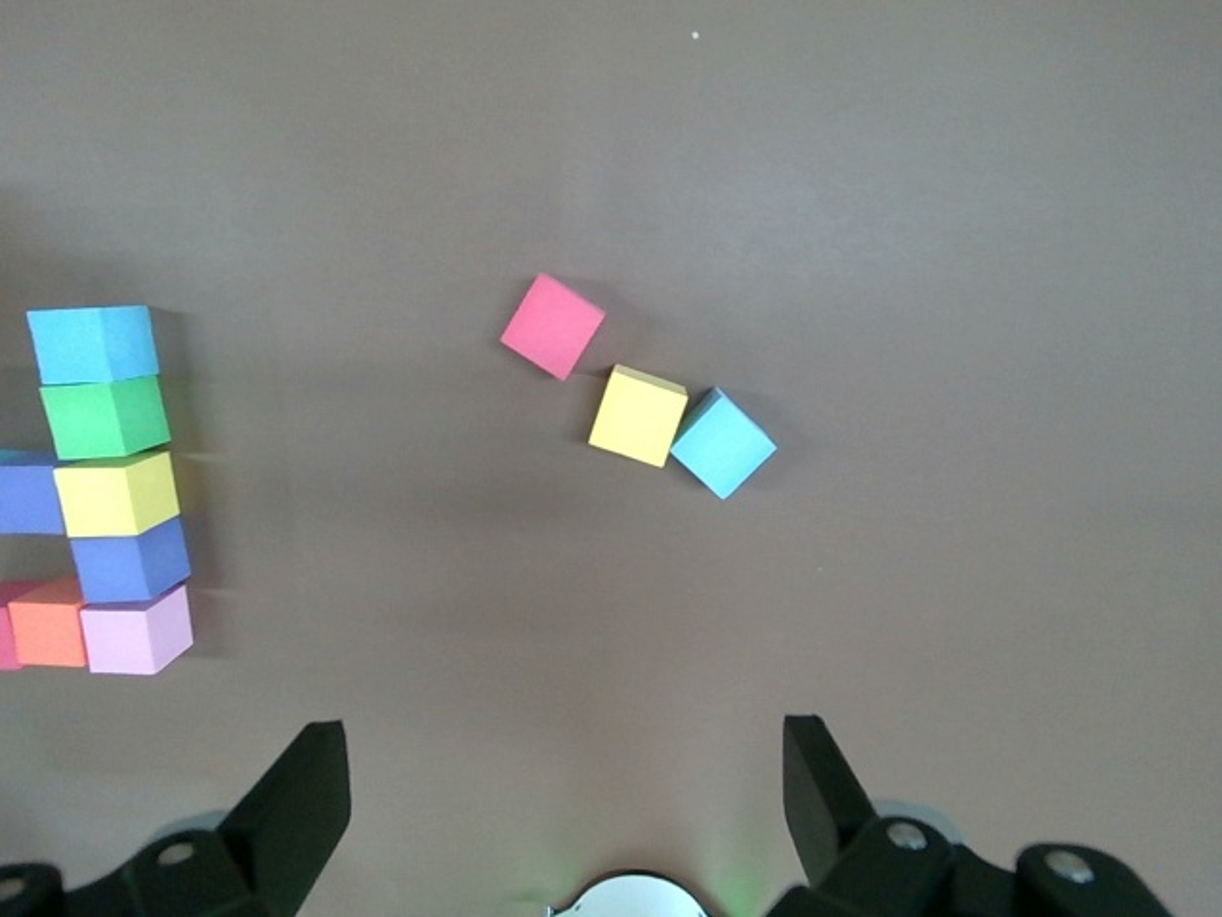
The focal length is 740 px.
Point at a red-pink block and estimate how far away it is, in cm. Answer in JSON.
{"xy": [554, 325], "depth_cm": 56.4}
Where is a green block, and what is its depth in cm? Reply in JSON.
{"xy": [100, 419], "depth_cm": 59.9}
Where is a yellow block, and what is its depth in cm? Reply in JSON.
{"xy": [642, 405], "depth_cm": 57.5}
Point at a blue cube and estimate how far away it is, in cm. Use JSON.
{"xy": [722, 447], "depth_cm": 58.1}
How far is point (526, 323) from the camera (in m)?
0.565
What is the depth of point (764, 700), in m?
0.692
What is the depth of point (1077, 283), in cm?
58.8
